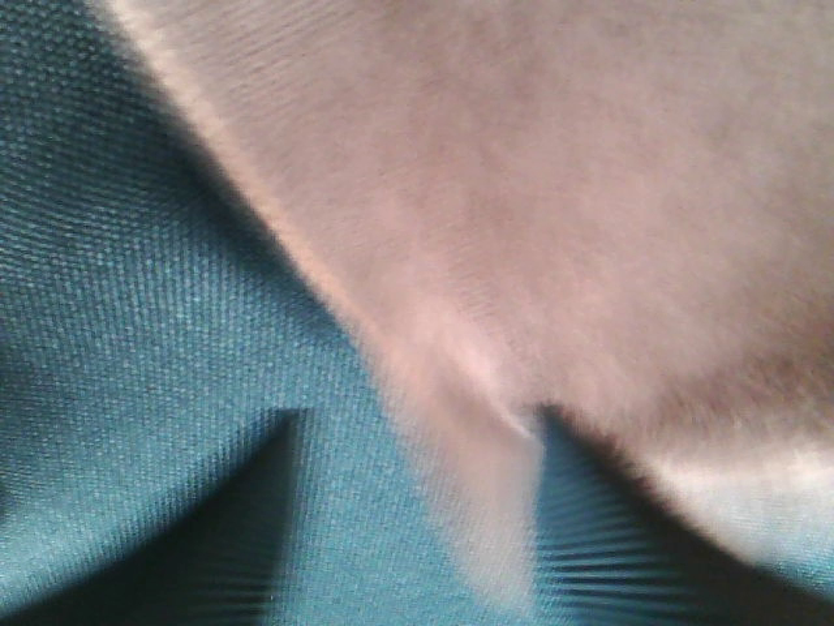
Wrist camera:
Question: The towel @ column 523, row 192 — how much sideways and how much up or down to line up?
Answer: To line the gripper up with the towel @ column 523, row 192, it should move 0.02 meters right and 0.04 meters up.

Question: Camera-to-towel @ column 523, row 192 range?
Answer: The distance between the lens and the towel @ column 523, row 192 is 0.13 meters.

